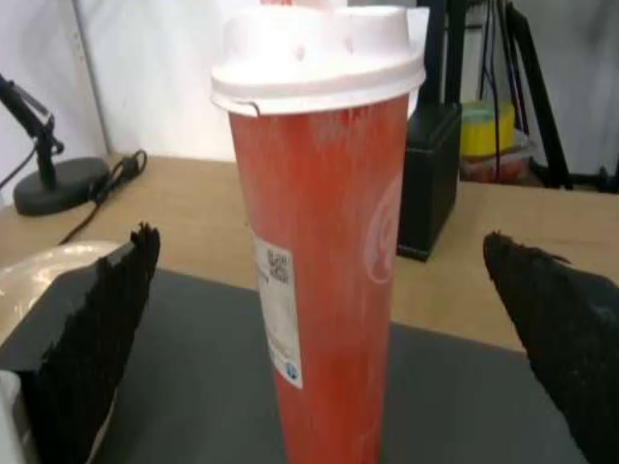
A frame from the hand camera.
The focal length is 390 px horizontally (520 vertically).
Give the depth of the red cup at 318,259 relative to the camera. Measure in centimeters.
About 15.8cm.

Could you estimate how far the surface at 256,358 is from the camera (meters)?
About 0.307m from the camera.

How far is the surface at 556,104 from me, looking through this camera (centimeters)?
The depth is 234.3cm.

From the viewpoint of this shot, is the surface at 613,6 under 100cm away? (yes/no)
No.

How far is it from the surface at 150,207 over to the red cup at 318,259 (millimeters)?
Estimated: 465mm.

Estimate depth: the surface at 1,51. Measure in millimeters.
About 780mm.

